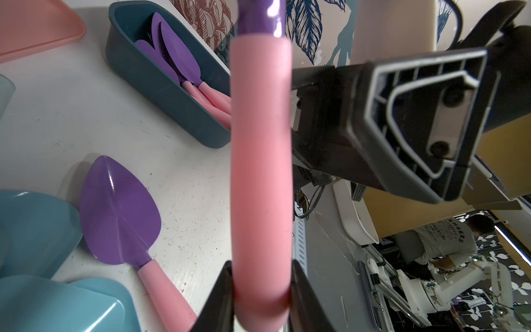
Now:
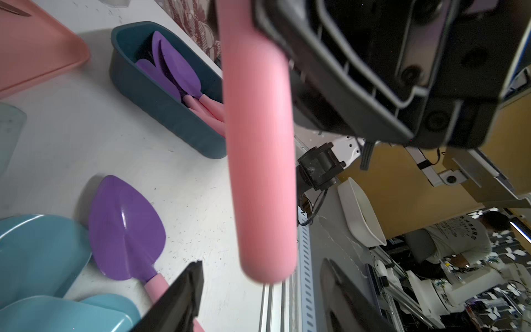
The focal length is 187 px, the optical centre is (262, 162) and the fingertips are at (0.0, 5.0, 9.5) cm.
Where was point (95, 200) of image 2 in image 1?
[87, 180]
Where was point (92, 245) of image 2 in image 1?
[83, 226]
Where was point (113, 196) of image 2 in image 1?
[107, 178]
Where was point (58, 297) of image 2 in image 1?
[46, 278]
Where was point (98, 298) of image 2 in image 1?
[89, 281]
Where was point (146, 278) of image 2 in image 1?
[140, 263]
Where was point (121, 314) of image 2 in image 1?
[112, 299]
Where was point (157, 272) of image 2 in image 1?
[151, 259]
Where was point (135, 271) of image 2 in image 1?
[129, 256]
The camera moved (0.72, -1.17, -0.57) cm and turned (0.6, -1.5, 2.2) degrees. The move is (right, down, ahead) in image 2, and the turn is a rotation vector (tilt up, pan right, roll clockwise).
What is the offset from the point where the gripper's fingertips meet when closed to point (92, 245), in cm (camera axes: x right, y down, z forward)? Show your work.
Same point in image 1: (83, 226)
Lens distortion: small, but non-square pixels can throw off triangulation
Depth ≈ 16.7 cm
Right of the camera ≈ -15.2 cm
Down from the camera ≈ 7.0 cm
Offset = (right, down, depth) - fingertips = (-15.2, 7.0, 16.7) - (0.0, 5.0, 9.5) = (-15.2, 2.0, 7.2) cm
If I closed now, would that point be between the fingertips? no
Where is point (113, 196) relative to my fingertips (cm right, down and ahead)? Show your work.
Same point in image 1: (107, 178)
Lens distortion: small, but non-square pixels can throw off triangulation
Depth ≈ 20.0 cm
Right of the camera = (x - centre x) * depth / focal length = (113 - 262) * 20.0 / 187 = -15.9 cm
Down from the camera = (y - centre y) * depth / focal length = (196 - 162) * 20.0 / 187 = 3.6 cm
Offset = (right, down, depth) - fingertips = (-15.9, 3.6, 20.0) - (0.0, 5.0, 9.5) = (-15.9, -1.4, 10.5) cm
If I closed now, would that point be between the fingertips? no
